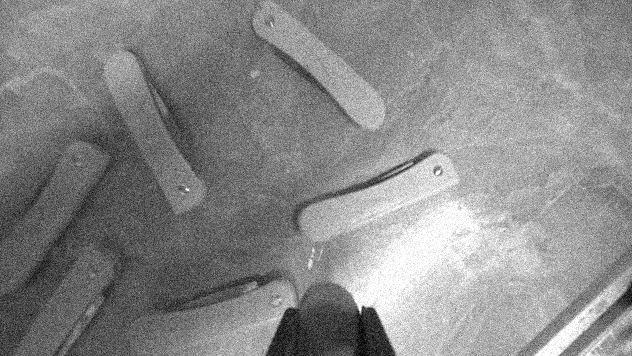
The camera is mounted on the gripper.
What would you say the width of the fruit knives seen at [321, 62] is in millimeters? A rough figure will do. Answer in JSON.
{"estimate_mm": 20}
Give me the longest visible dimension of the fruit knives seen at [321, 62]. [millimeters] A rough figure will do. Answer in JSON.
{"estimate_mm": 100}
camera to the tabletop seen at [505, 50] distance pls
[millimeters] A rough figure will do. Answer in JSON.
{"estimate_mm": 175}
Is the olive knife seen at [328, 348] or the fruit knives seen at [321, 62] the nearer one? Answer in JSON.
{"estimate": "olive knife"}
